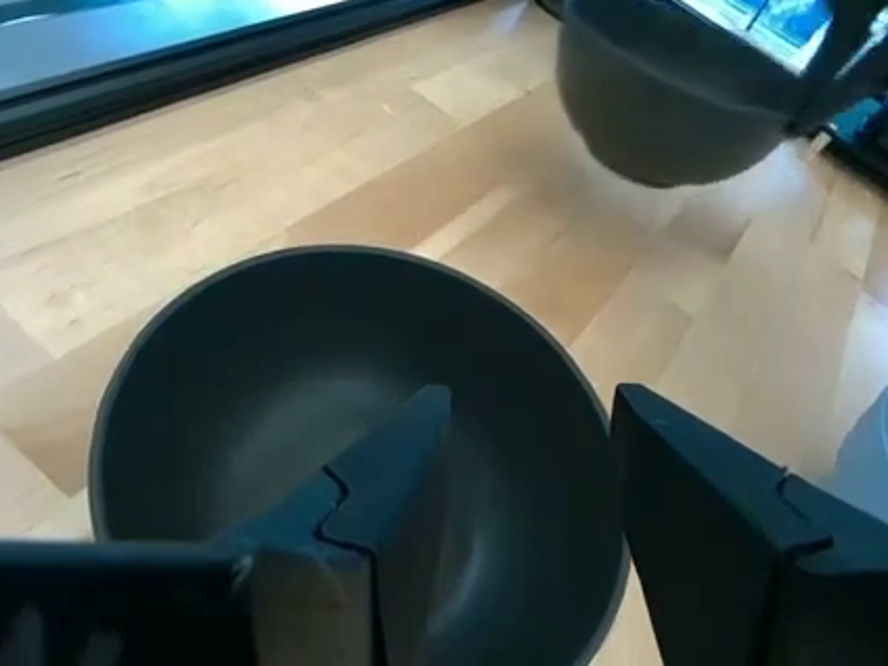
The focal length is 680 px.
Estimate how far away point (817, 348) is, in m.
0.439
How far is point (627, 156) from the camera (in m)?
0.372
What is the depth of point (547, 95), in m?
0.527
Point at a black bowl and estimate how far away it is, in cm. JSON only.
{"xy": [677, 93], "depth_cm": 33.1}
